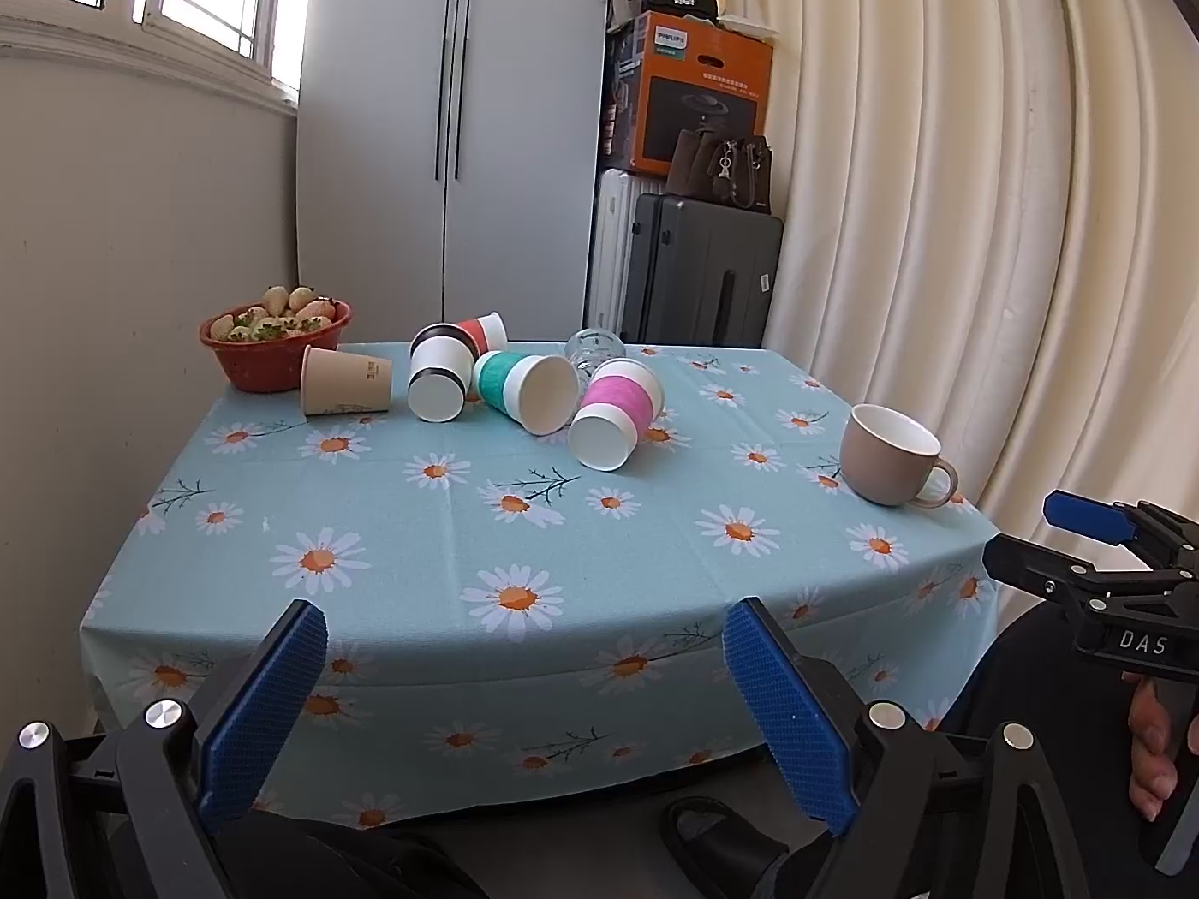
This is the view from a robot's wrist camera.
Which is closer: the tan cup at pixel (342, 382), the plain beige cup at pixel (890, 455)?
the plain beige cup
Do you know how wide the tan cup at pixel (342, 382) is? In inches, please.
~2.3 inches
